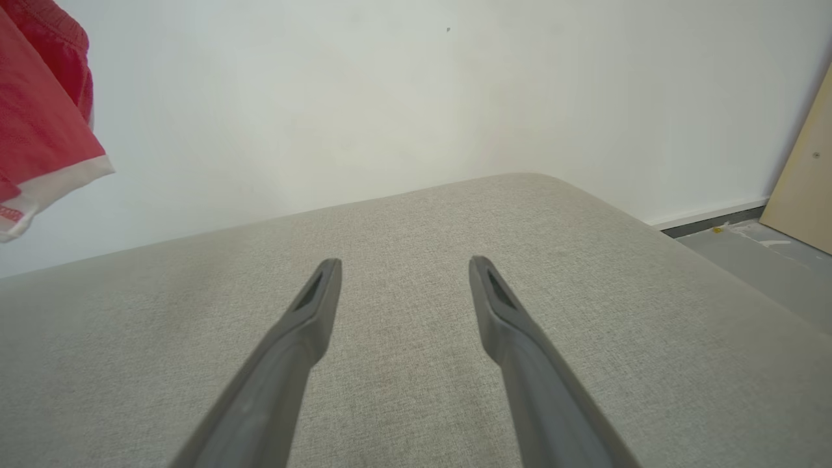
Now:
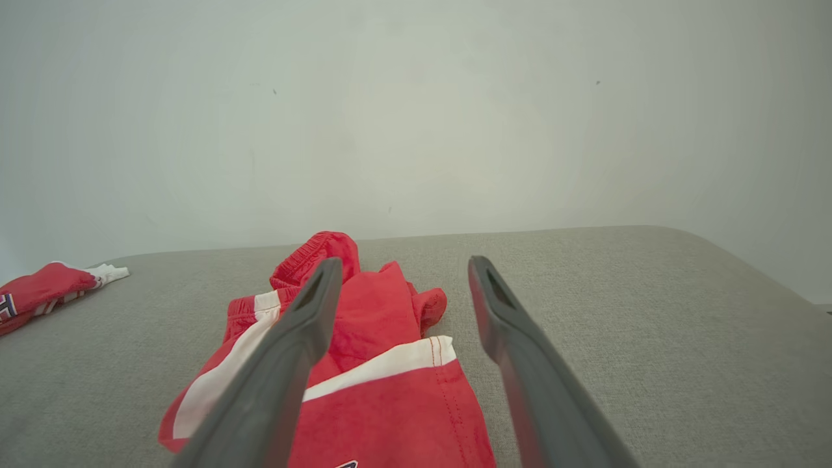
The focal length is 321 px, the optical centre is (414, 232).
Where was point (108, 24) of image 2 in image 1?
out of view
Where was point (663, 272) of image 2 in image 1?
[517, 215]
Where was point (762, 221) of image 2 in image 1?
[609, 156]
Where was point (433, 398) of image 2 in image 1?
hidden
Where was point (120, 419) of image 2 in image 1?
out of view
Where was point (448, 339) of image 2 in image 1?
hidden
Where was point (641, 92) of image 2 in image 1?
[491, 39]
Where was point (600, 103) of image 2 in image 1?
[454, 51]
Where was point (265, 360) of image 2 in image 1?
on the gripper
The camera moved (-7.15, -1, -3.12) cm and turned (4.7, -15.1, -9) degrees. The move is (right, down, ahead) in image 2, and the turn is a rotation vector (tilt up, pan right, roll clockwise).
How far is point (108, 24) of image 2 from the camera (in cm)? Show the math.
Same point in image 1: out of view, so can't triangulate
Depth by eye ≈ 57.6 cm
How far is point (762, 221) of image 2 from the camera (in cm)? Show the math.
Same point in image 1: (609, 156)
Lens distortion: too large to triangulate
Depth by eye ≈ 57.3 cm
